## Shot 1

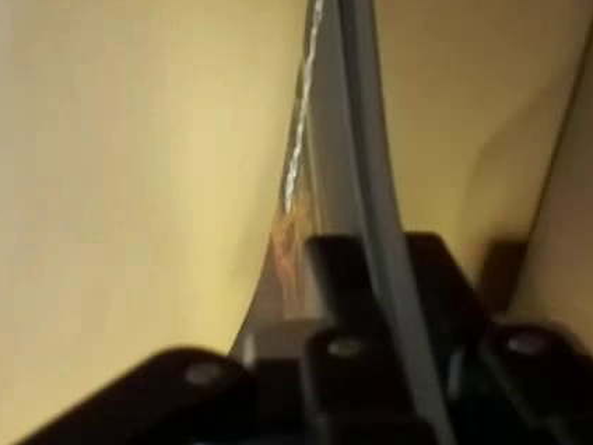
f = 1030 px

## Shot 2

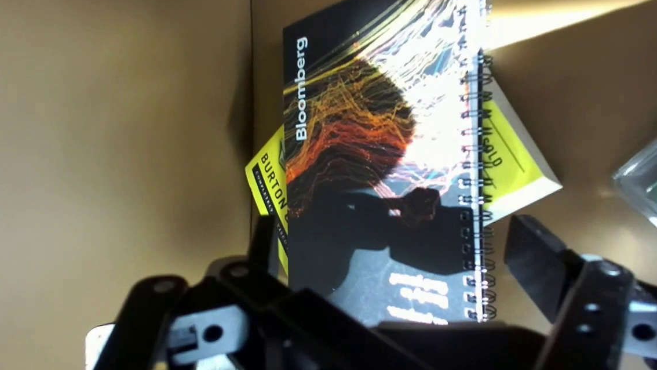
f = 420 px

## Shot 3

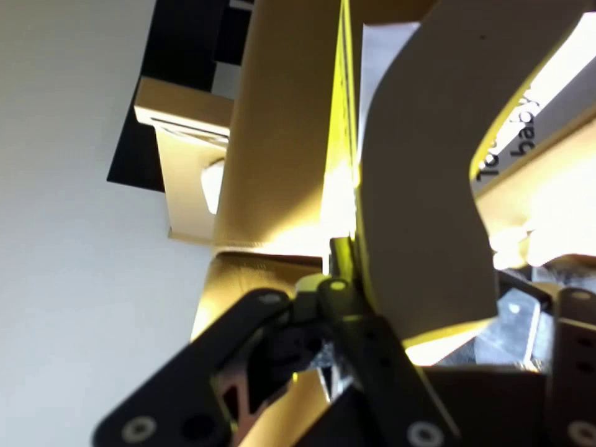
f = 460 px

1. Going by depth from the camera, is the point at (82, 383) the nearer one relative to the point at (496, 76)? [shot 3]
No.
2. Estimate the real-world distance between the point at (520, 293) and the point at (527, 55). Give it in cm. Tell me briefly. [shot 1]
Close to 10.2 cm.
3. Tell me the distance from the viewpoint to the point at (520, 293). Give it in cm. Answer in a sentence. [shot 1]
It's roughly 45.5 cm from the lens.
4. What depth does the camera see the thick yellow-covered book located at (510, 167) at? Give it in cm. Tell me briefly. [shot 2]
21.7 cm, roughly.
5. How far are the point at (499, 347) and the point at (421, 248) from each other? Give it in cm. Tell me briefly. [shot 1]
roughly 3.5 cm
